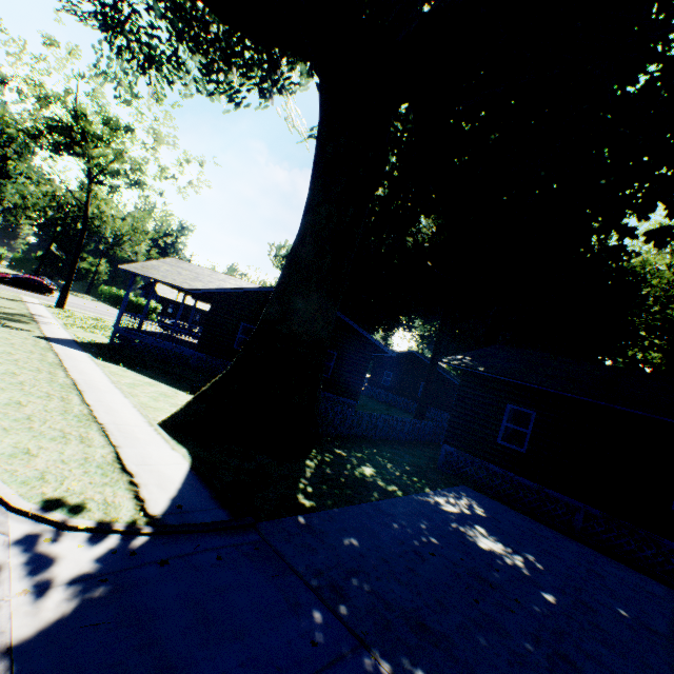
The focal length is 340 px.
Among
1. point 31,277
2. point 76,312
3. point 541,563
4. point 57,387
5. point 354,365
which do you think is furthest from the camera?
point 31,277

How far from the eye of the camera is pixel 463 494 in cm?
1188

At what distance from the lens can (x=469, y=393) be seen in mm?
14539

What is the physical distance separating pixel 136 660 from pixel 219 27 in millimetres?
29500

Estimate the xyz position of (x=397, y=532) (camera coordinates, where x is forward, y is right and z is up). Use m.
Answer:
(7.36, 1.32, -4.27)

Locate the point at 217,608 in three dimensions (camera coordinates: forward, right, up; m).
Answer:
(3.88, -1.38, -3.12)

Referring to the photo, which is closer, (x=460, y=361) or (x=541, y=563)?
(x=541, y=563)

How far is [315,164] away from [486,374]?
393 inches

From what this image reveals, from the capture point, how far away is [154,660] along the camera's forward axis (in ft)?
10.2

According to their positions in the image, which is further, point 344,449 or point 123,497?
point 344,449

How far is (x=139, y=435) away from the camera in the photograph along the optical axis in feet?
26.0

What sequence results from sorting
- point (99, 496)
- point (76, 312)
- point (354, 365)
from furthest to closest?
1. point (76, 312)
2. point (354, 365)
3. point (99, 496)

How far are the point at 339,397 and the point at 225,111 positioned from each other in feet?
60.7

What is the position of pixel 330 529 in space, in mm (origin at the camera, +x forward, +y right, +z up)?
(6590, -134, -3758)

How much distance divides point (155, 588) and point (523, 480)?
12565 mm

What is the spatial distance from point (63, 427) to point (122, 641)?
5.50 metres

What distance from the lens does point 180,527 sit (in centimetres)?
506

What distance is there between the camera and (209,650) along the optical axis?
11.0 ft

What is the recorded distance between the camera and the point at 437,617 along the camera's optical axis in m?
5.01

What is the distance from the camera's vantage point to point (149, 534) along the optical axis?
4.73 metres

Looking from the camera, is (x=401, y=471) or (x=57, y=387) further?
(x=401, y=471)

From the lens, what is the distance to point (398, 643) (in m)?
4.28

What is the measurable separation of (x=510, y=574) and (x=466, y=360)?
8703mm
